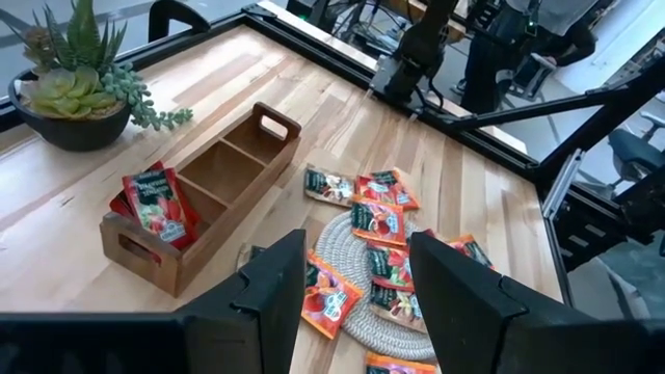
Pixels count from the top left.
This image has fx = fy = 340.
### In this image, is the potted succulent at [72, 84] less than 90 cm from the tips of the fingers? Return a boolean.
true

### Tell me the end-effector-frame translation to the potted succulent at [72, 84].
26.2 cm left; 4.1 cm up; 23.6 cm forward

